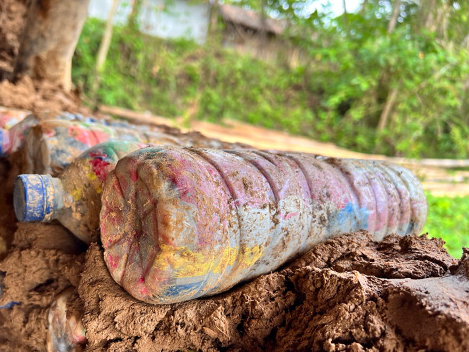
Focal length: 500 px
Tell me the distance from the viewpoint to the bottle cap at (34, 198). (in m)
Approximately 0.310m.
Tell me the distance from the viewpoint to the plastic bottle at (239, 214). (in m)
Approximately 0.296m.
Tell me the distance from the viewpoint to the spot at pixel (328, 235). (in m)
Approximately 0.318m.
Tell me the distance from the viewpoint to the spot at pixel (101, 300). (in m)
Approximately 0.302m.
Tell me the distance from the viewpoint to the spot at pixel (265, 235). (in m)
Approximately 0.301m.
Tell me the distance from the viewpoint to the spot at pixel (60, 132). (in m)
Approximately 0.340m.
